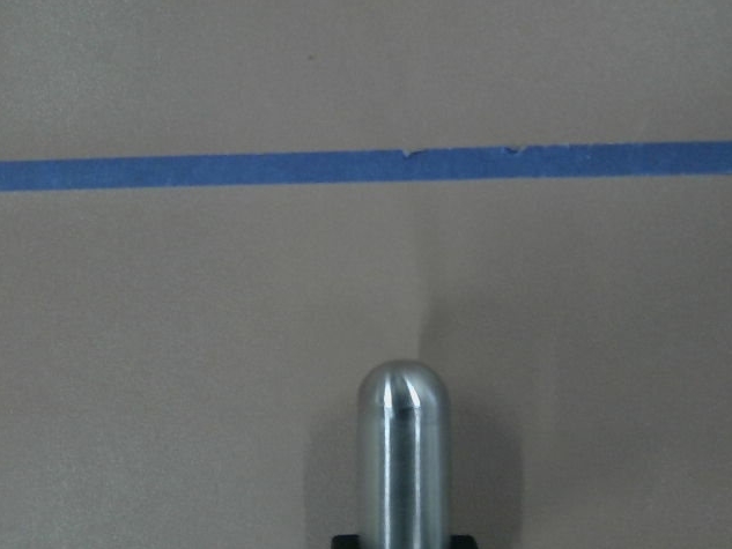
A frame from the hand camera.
Tell me how far into the scene pixel [307, 30] sits, measured from the camera.

About 16.9 cm.

Quick check: how far is pixel [440, 28] from pixel [119, 177]?

About 11.2 cm.

Need depth of pixel [325, 427] from the camera.

About 17.1 cm.

